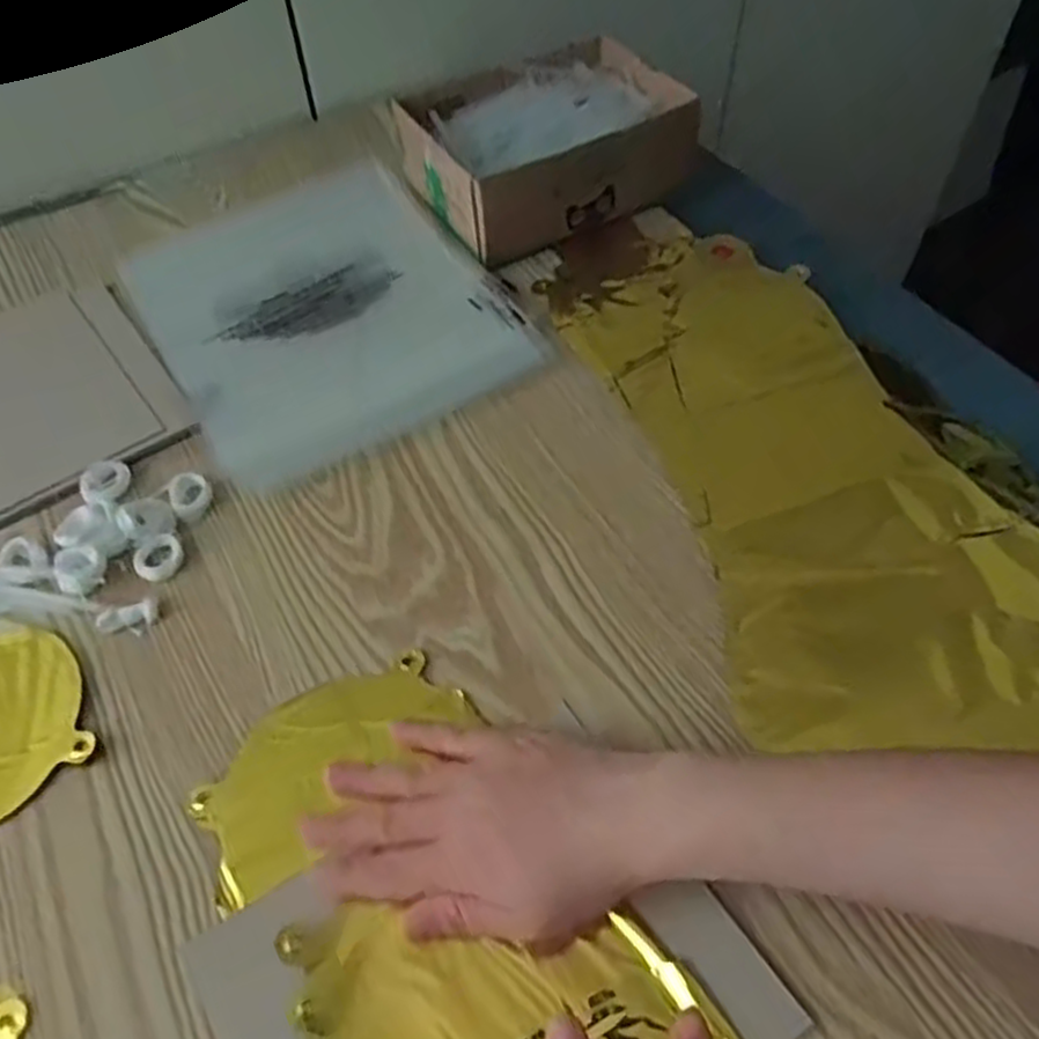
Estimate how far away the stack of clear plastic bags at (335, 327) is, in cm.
57.0
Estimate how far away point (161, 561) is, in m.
0.456
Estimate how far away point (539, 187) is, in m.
0.590
